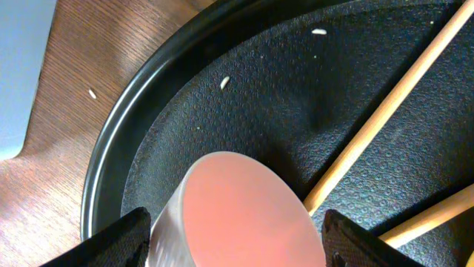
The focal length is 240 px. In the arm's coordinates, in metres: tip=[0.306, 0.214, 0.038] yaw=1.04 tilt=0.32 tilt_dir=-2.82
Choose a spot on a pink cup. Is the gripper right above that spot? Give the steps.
Pink cup: pixel (234, 222)
Spot straight below the gripper: (239, 211)
Gap right in the image ≈ -0.002 m
Gap up in the image ≈ -0.003 m
Image right, in the arm's axes = (cos(yaw), sin(yaw)) = (cos(1.04), sin(1.04)) = (0.506, 0.862)
Image up, in the arm's axes = (-sin(yaw), cos(yaw)) = (-0.862, 0.506)
Move = gap right × image right + gap up × image up = -0.002 × (0.506, 0.862) + (-0.003) × (-0.862, 0.506) = (0.002, -0.003) m
Goal = tip + move = (0.306, 0.214) + (0.002, -0.003) = (0.308, 0.211) m
Length of the move = √(0.002² + (-0.003)²) = 0.004 m
Lined up (within 0.02 m)? 0.004 < 0.02, so yes
